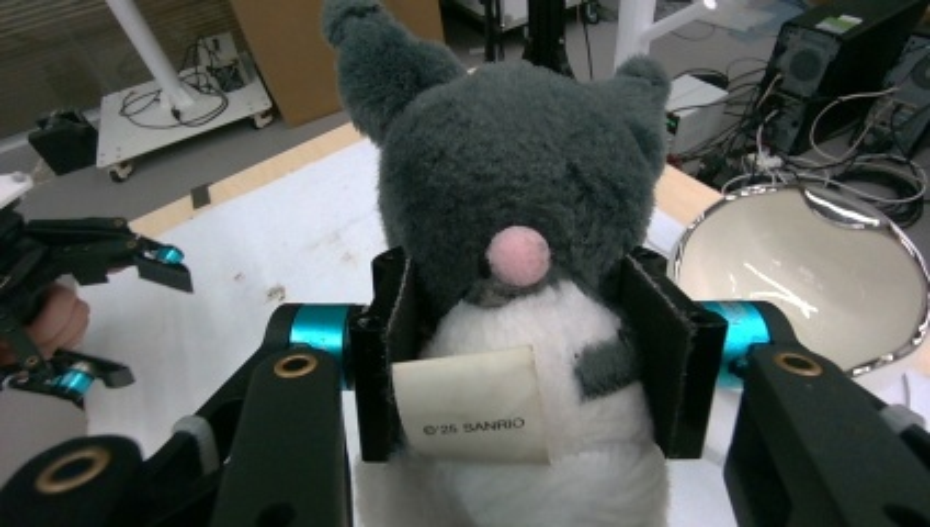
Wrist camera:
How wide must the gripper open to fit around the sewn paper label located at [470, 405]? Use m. 0.020 metres
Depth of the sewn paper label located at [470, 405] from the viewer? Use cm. 6.8 centimetres
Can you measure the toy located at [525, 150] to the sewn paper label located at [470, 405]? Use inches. 1.6 inches
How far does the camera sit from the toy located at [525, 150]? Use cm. 7.9 centimetres
